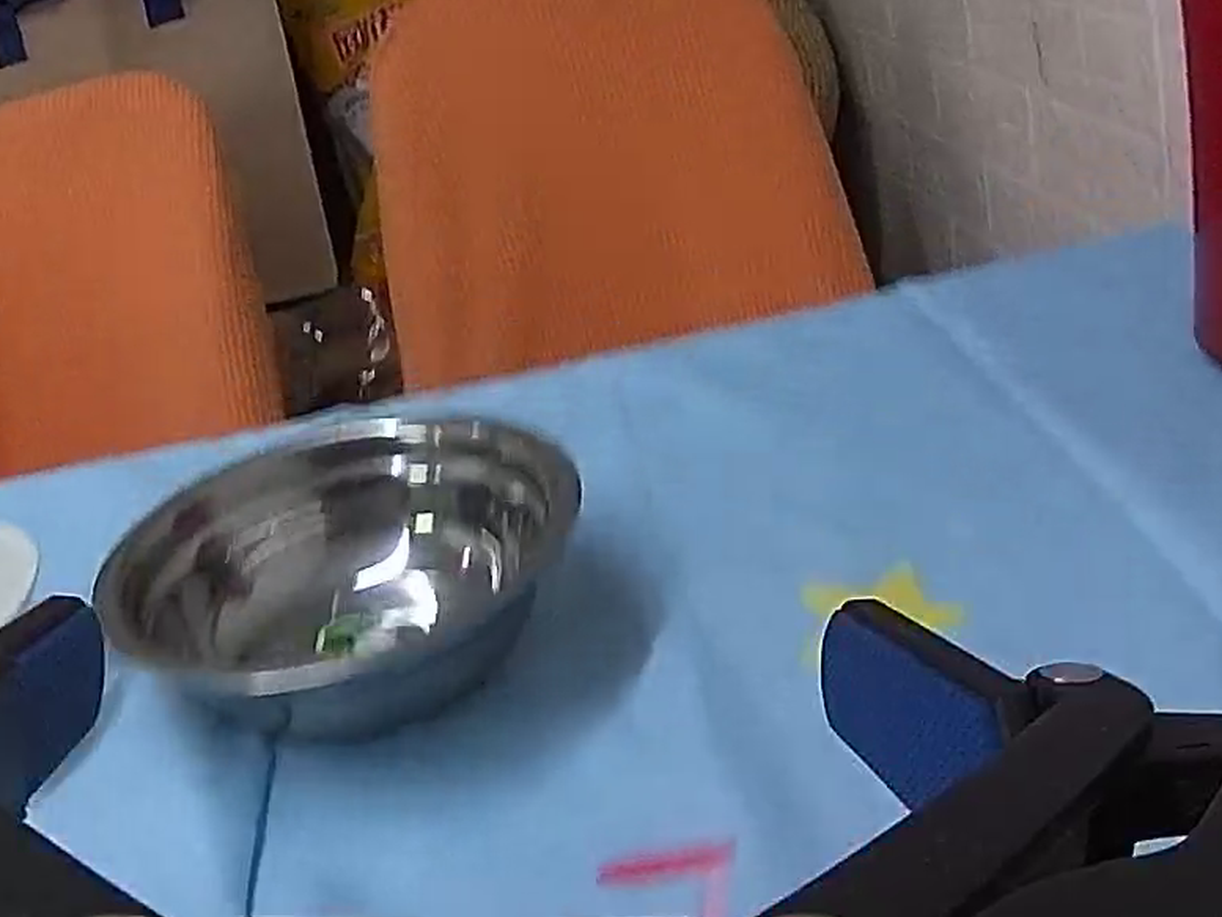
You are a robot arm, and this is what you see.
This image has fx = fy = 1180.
<question>Which image half, right or left, should the arm drop a lid in so it shares a side with the steel bowl at <337, 568>?</question>
<answer>left</answer>
<question>Suppose the planner mirrors the frame horizontally. Which side, right or left, holds the steel bowl at <337, 568>?</question>
<answer>right</answer>
